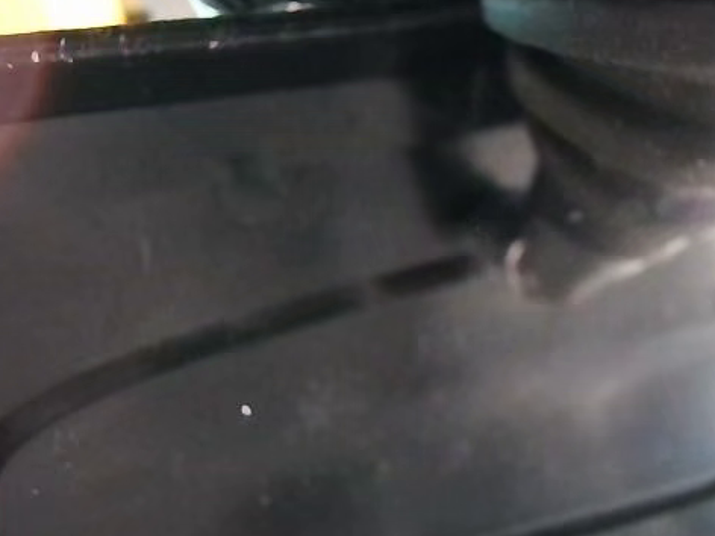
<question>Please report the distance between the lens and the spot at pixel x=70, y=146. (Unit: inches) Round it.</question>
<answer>3 in</answer>
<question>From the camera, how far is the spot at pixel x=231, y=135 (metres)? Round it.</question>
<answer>0.07 m</answer>
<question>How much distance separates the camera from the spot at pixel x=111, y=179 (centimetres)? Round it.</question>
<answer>7 cm</answer>
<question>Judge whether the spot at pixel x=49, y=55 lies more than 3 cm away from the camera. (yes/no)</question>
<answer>Yes</answer>
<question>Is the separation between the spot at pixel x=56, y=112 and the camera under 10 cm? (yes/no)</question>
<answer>Yes</answer>
